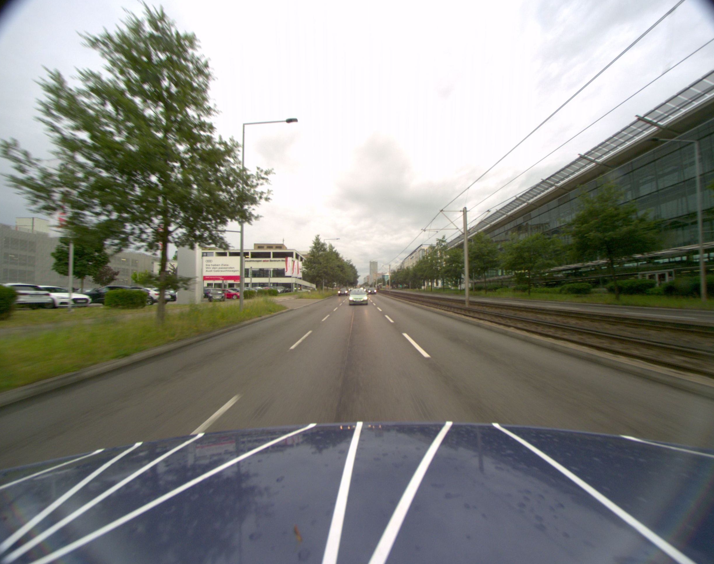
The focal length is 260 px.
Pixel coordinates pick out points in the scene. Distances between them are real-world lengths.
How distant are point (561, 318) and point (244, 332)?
13.7m

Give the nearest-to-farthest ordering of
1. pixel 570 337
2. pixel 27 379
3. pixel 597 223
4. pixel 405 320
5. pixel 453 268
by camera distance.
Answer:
pixel 27 379 < pixel 570 337 < pixel 405 320 < pixel 597 223 < pixel 453 268

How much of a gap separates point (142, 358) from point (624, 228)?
97.0ft

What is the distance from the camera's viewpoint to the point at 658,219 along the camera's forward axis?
866 inches

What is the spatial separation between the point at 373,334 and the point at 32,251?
238 feet

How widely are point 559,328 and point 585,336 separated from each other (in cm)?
195

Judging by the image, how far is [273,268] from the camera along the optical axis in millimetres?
73013

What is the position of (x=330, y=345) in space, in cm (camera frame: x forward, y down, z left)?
(780, 188, 80)

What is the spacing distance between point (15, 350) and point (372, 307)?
18314 millimetres

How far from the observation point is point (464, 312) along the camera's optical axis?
55.2 feet

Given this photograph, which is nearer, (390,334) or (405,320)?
(390,334)

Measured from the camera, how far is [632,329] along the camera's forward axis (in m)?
8.65

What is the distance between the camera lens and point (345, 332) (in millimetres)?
10018

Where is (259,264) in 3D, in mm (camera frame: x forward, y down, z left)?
(72905, -4634, 26921)

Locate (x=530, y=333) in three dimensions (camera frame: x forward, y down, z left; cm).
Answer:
(852, 170, -564)

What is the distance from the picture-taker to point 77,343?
6.15m

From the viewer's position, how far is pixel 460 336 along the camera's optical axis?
851cm

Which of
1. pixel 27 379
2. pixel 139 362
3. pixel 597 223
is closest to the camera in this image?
pixel 27 379

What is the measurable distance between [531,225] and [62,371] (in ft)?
218

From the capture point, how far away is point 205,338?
28.5 feet

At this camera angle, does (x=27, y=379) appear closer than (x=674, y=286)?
Yes

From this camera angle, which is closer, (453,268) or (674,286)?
(674,286)

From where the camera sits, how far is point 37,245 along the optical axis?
50263 millimetres
